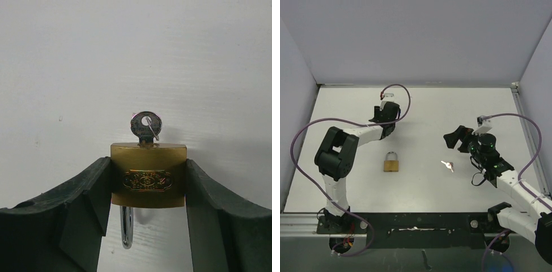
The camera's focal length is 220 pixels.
**Question:** Now determine: the held padlock at pixel (150,183) or the shackle at pixel (125,227), which is farther from the camera?
**Answer:** shackle

**Question:** So how far away from us is pixel (121,220) in this picture? In inches, please.
**Answer:** 6.1

**Question:** How far does the held padlock at pixel (150,183) sit from the shackle at pixel (125,227)? In inches, please.
**Answer:** 1.8

